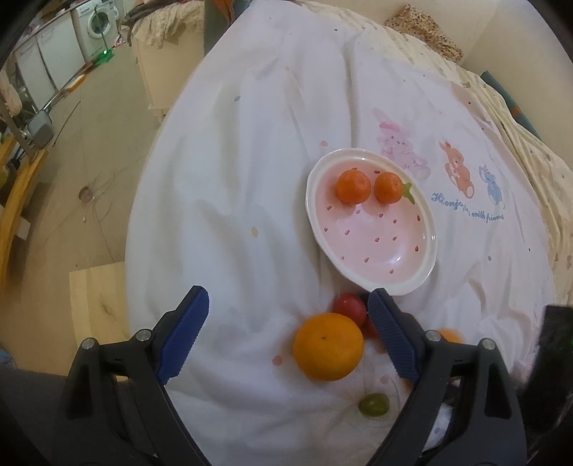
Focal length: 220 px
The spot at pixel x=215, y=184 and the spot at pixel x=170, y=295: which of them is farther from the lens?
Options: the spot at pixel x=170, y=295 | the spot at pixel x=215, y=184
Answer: the spot at pixel x=215, y=184
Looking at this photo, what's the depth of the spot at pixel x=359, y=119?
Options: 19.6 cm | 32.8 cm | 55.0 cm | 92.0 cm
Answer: 32.8 cm
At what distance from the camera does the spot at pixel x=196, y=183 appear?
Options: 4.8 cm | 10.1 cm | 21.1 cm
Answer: 21.1 cm
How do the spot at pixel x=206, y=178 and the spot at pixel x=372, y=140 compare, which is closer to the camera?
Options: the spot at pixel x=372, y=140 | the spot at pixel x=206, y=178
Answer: the spot at pixel x=206, y=178
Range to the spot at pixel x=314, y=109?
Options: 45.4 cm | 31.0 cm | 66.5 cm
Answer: 31.0 cm
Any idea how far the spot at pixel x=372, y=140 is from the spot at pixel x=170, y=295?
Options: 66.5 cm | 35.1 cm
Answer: 35.1 cm
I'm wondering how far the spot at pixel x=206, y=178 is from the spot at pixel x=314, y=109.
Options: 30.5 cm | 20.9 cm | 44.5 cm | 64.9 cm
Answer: 20.9 cm
